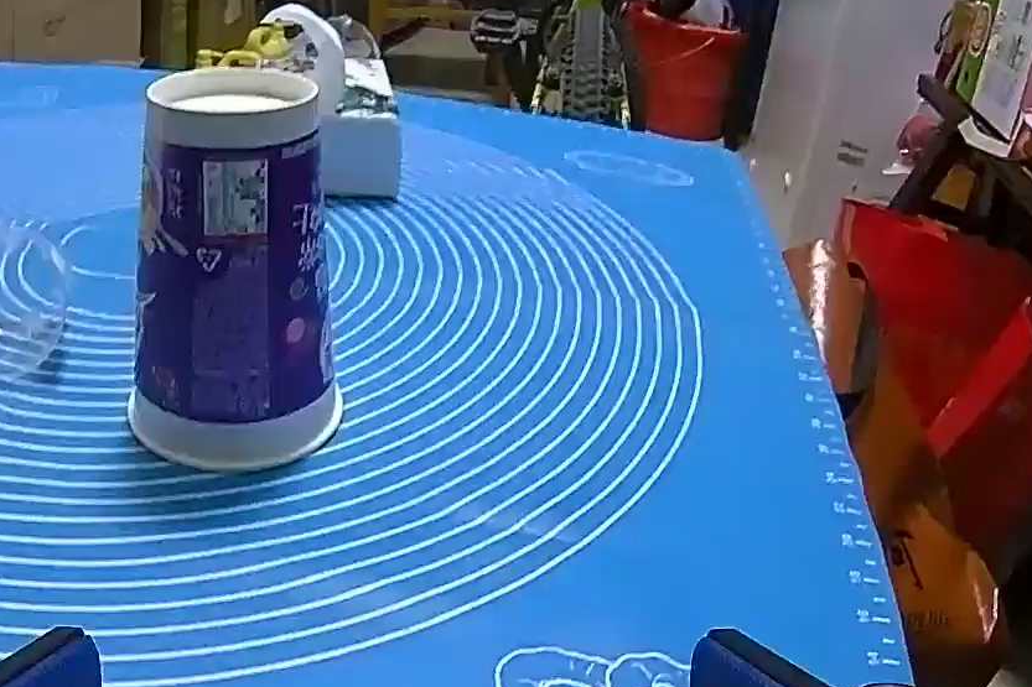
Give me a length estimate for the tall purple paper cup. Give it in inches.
5.3

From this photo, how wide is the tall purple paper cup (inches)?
2.4

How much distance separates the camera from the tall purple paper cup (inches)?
11.7

